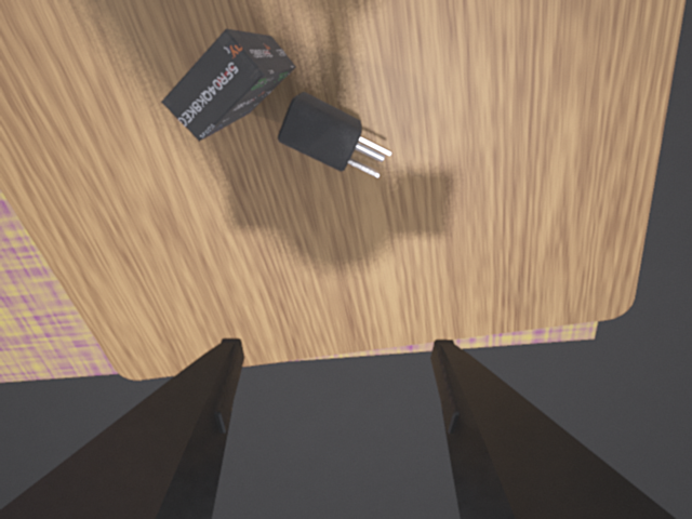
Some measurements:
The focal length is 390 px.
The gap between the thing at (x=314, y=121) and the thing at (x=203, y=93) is 0.4 inches.
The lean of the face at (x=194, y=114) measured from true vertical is 90 degrees.
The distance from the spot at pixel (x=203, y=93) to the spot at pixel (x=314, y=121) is 2.1 inches.
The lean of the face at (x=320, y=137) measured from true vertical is 90 degrees.
